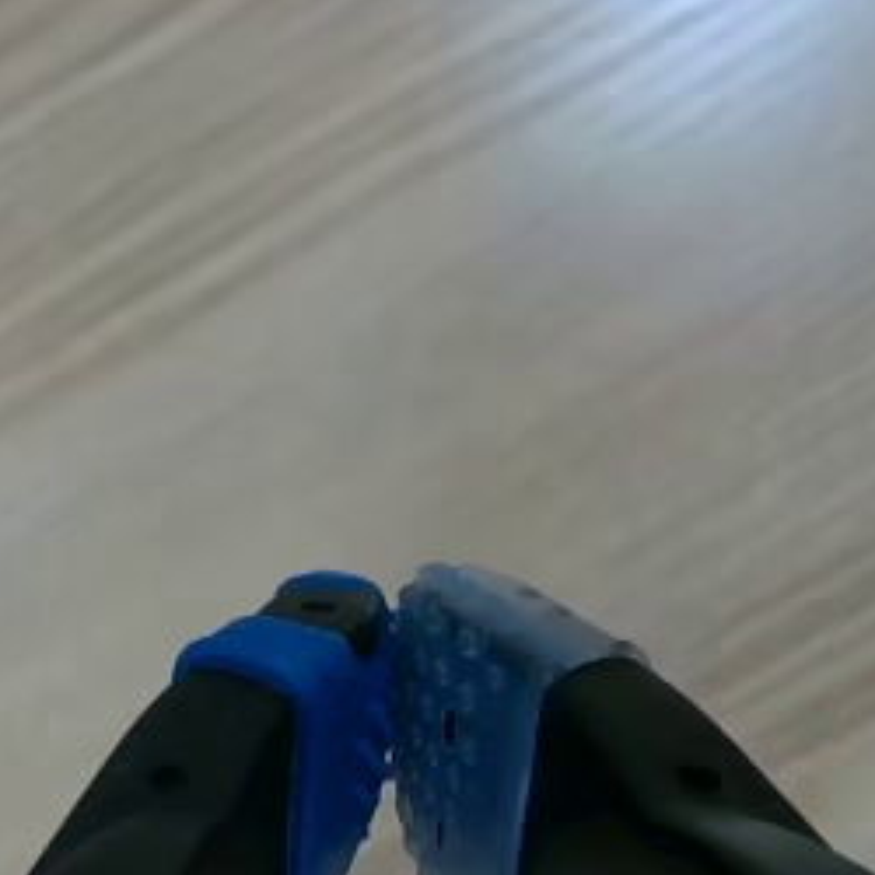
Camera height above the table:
17.1cm
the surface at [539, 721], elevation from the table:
6.7cm
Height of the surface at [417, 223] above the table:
0.0cm
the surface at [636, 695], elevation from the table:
6.8cm
